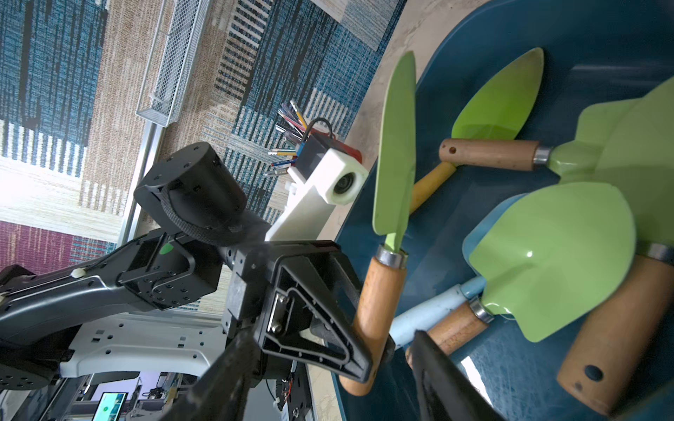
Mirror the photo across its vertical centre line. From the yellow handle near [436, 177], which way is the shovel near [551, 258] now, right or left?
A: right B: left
B: left

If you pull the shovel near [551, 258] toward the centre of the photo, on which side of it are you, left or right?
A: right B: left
B: left

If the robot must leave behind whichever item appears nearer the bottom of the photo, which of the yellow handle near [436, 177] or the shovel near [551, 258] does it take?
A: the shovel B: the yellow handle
B: the yellow handle

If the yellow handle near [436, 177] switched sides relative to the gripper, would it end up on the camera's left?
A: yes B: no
A: yes

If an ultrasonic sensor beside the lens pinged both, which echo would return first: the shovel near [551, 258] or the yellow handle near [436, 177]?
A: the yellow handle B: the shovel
B: the shovel

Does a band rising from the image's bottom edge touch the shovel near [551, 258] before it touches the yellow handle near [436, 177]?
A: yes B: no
A: yes

